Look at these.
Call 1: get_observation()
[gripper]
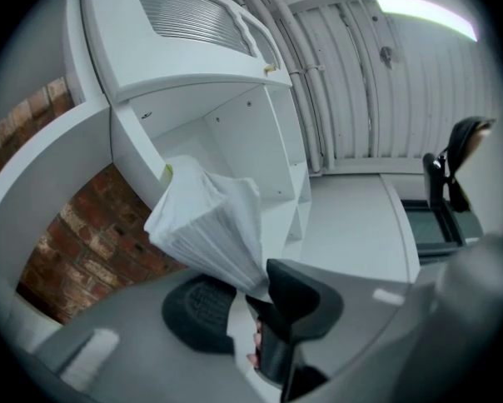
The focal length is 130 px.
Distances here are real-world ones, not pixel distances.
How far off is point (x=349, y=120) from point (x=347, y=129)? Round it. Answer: 11 cm
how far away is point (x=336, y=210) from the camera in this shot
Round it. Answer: 102 cm
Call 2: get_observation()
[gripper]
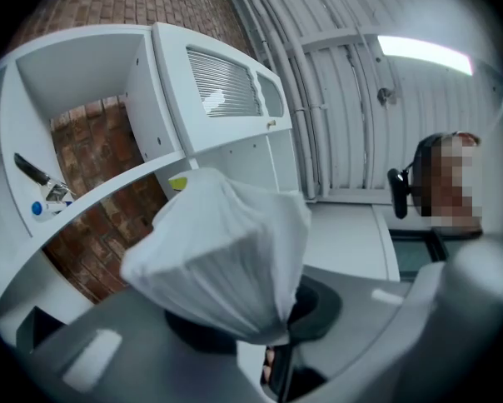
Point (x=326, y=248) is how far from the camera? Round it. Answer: 86 cm
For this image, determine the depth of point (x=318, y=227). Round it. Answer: 105 cm
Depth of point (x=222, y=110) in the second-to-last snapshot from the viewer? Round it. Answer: 33 cm
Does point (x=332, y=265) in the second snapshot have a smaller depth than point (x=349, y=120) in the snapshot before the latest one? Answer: yes
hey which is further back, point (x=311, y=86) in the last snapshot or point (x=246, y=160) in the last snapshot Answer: point (x=311, y=86) in the last snapshot
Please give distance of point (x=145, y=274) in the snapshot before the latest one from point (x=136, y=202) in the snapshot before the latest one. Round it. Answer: 23 cm
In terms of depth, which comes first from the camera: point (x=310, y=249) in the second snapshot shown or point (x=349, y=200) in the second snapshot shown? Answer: point (x=310, y=249) in the second snapshot shown
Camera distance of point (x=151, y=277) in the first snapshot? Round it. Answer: 30 cm
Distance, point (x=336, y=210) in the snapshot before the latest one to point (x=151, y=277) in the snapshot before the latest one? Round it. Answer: 131 cm
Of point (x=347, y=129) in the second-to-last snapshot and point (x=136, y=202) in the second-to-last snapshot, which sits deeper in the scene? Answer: point (x=347, y=129) in the second-to-last snapshot
